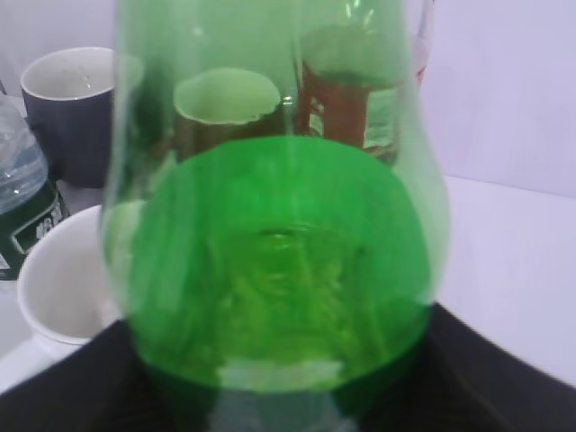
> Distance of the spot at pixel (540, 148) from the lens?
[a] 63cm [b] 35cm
b
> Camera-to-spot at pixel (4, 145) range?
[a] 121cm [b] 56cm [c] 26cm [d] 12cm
c
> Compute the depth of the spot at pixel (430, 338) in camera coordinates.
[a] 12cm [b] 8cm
b
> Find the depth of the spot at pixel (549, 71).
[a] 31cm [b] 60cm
a
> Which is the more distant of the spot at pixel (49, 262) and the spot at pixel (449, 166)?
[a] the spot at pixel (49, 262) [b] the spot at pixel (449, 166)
b
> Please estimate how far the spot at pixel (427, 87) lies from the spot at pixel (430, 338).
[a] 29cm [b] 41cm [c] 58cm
a
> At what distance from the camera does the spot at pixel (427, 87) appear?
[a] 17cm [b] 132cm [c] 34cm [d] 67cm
c
